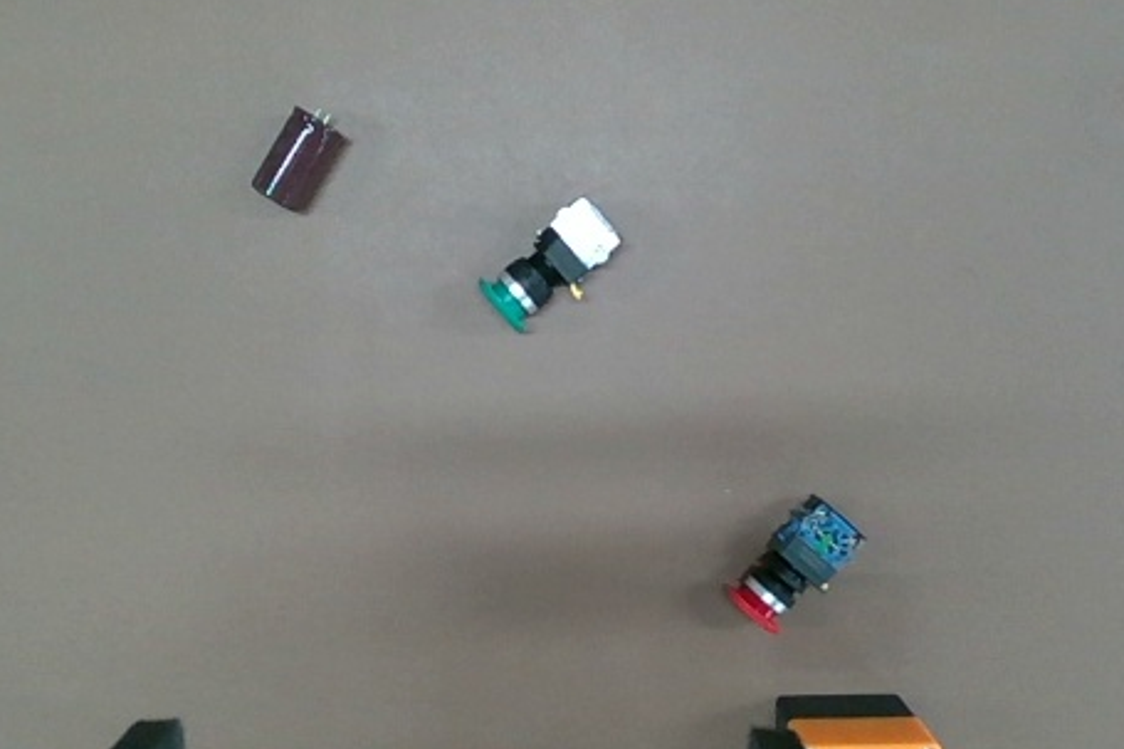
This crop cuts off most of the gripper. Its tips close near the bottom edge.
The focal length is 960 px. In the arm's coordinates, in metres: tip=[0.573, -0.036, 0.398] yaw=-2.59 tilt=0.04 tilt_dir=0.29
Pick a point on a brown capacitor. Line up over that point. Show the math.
Brown capacitor: pixel (310, 147)
Going straight down, the gripper lands at: (538, 428)
Gap right in the picture: about -0.121 m
Gap up in the picture: about 0.160 m
Picture right, in the arm's axes = (cos(yaw), sin(yaw)) = (cos(-2.59), sin(-2.59)) = (-0.852, -0.524)
Picture up, in the arm's axes = (-sin(yaw), cos(yaw)) = (0.524, -0.852)
Move = gap right * picture right + gap up * picture up = -0.121 * (-0.852, -0.524) + 0.160 * (0.524, -0.852) = (0.187, -0.073) m
Goal = tip + move = (0.573, -0.036) + (0.187, -0.073) = (0.760, -0.109) m
Length of the move = sqrt(0.187^2 + (-0.073)^2) = 0.201 m
Lined up to begin with (within 0.02 m)? 0.201 >= 0.02, so no
